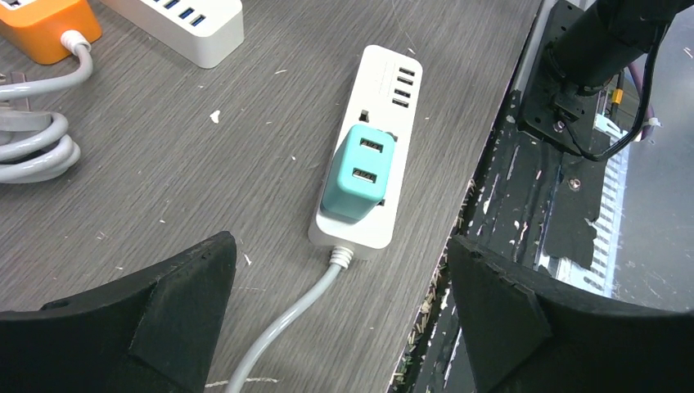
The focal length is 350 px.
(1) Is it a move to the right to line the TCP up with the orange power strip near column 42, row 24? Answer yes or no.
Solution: no
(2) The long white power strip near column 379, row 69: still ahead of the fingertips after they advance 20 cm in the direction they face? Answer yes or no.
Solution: no
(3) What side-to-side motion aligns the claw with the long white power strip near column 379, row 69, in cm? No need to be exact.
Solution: 3 cm to the right
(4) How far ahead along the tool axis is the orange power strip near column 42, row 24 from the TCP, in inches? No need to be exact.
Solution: 5 in
